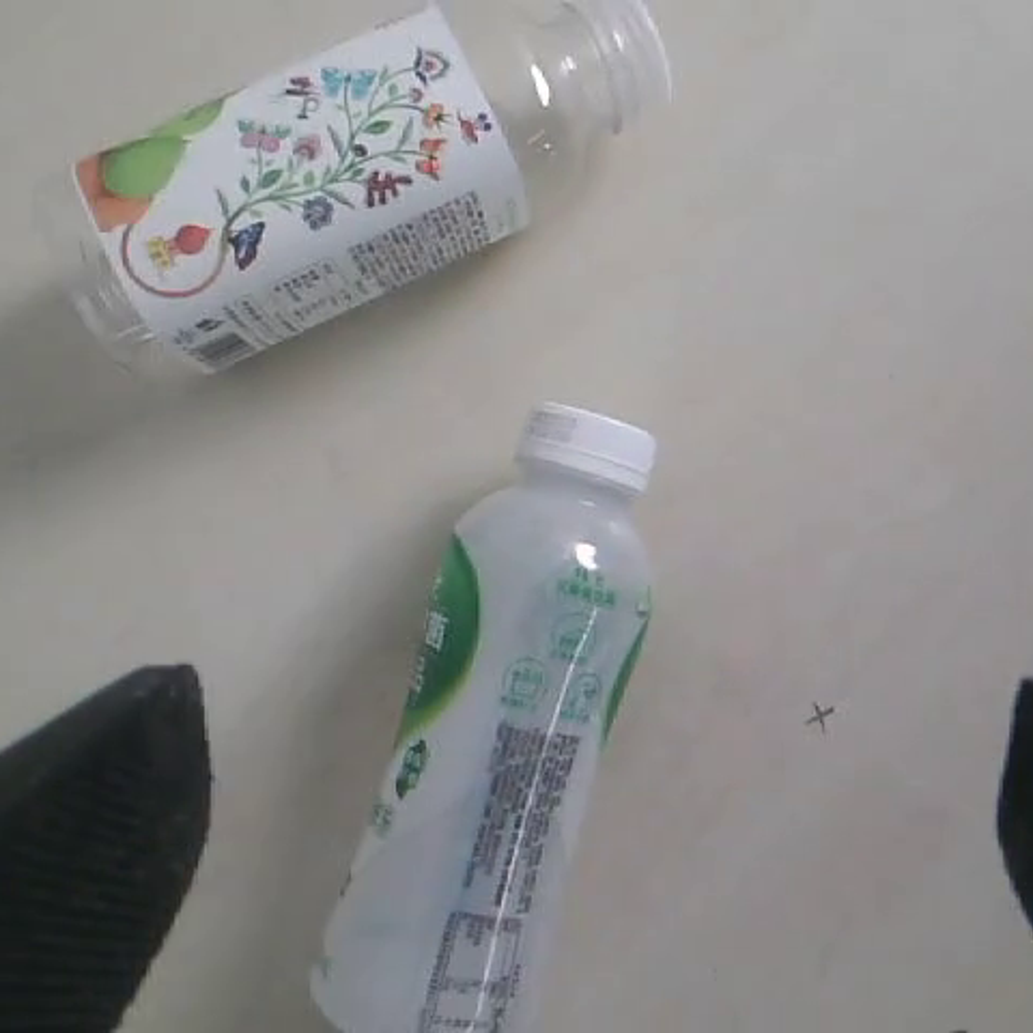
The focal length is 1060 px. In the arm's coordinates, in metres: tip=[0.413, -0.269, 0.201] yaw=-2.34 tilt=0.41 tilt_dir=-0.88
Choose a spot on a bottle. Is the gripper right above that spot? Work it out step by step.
Bottle: pixel (437, 930)
Going straight down, the gripper lands at: (584, 619)
Error right in the image ≈ -0.037 m
Error up in the image ≈ -0.079 m
Image right, in the arm's axes = (cos(yaw), sin(yaw)) = (cos(-2.34), sin(-2.34)) = (-0.696, -0.718)
Image up, in the arm's axes = (-sin(yaw), cos(yaw)) = (0.718, -0.696)
Move = error right × image right + error up × image up = -0.037 × (-0.696, -0.718) + (-0.079) × (0.718, -0.696) = (-0.031, 0.082) m
Goal = tip + move = (0.413, -0.269) + (-0.031, 0.082) = (0.382, -0.187) m
Distance to move = √((-0.031)² + 0.082²) = 0.088 m
Lined up (within 0.02 m)? 0.088 ≥ 0.02, so no
